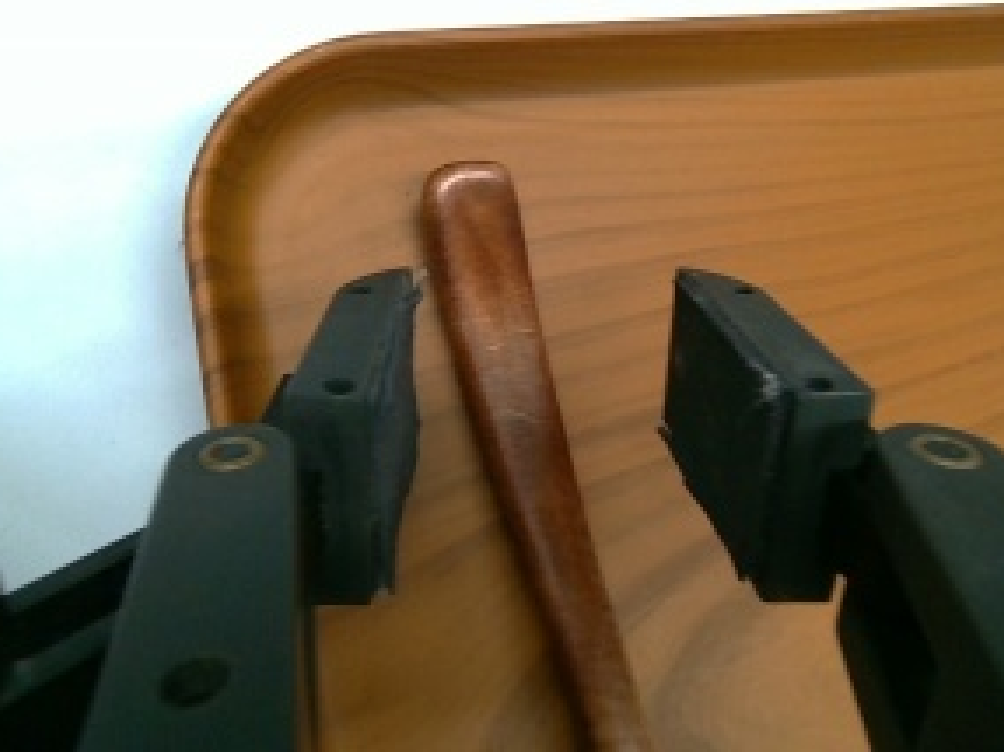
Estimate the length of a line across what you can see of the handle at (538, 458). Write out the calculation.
True size: about 1.2 cm
Edge pixels: (489, 471), (567, 451)
Size in the image = sqrt((567 - 489)^2 + (471 - 451)^2) = 81 px
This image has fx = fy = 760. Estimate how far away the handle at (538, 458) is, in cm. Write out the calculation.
Distance = focal length * true size / size in the image = 760 * 1.2 / 81 = 11.3 cm
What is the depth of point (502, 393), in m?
0.115
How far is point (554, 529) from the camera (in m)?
0.112
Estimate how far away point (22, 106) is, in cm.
11.7
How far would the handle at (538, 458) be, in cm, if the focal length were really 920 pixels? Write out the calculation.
Distance = focal length * true size / size in the image = 920 * 1.2 / 81 = 13.6 cm
